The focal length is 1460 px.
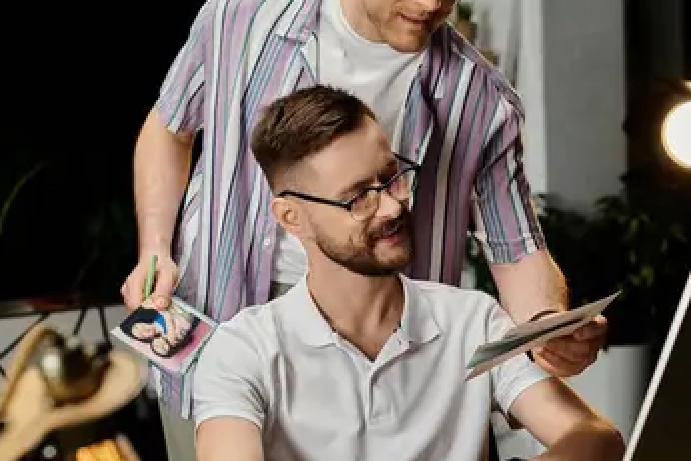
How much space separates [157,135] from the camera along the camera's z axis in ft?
8.47

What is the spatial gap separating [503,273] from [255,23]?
61 centimetres

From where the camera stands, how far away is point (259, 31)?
249 centimetres

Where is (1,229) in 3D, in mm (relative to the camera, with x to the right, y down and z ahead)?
(-1039, -3, 4444)

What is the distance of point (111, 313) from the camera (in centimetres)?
456

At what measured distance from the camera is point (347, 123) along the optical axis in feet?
7.02

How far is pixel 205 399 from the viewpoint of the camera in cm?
198

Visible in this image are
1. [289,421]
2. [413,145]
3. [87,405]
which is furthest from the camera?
[413,145]

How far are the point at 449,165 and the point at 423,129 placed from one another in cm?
10

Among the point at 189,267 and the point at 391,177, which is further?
the point at 189,267

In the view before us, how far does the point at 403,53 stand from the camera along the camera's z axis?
2389mm

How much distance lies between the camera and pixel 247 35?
2.51 meters

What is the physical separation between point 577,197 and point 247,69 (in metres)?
2.18

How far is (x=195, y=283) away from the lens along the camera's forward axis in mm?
2579

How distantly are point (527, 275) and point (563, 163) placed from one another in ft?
6.64

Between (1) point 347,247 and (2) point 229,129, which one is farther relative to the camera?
(2) point 229,129

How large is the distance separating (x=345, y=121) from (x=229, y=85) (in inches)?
16.9

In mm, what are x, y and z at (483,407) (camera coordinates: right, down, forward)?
(204, 262, 2150)

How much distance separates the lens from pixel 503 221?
2.52m

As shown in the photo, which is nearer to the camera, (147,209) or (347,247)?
(347,247)

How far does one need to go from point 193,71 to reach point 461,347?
73 centimetres

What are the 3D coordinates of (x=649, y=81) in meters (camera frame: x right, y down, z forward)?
(1.01, -0.50, 4.81)

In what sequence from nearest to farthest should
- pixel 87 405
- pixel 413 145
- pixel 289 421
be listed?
pixel 87 405
pixel 289 421
pixel 413 145
